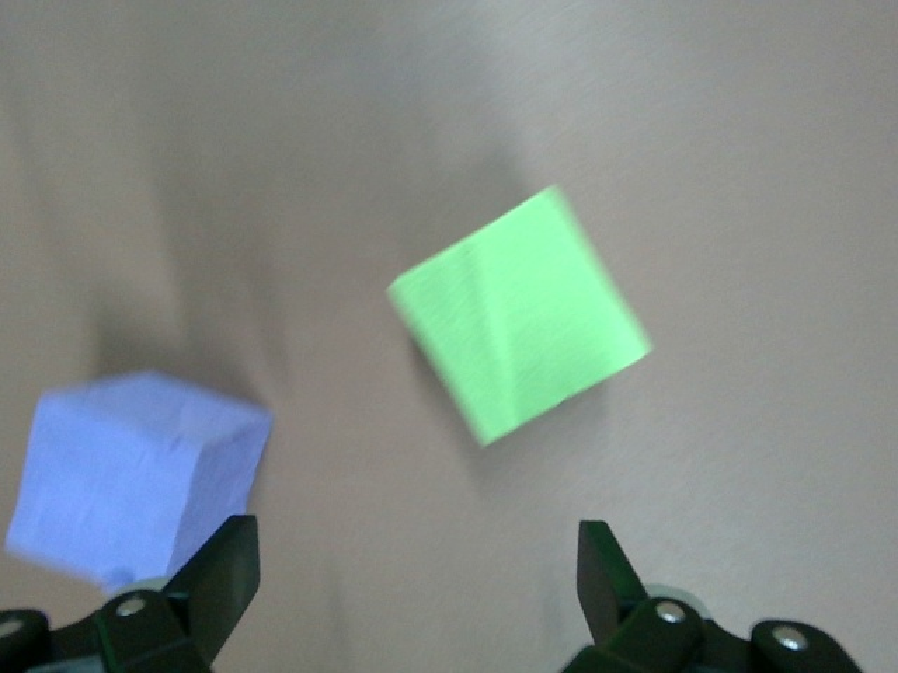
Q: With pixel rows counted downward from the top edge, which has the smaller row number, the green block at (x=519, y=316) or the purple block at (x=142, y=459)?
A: the green block
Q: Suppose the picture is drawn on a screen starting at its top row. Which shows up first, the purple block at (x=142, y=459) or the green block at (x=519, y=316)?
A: the green block
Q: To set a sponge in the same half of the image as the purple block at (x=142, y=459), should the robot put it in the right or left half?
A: left
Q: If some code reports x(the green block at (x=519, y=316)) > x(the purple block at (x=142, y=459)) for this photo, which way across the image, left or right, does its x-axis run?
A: right
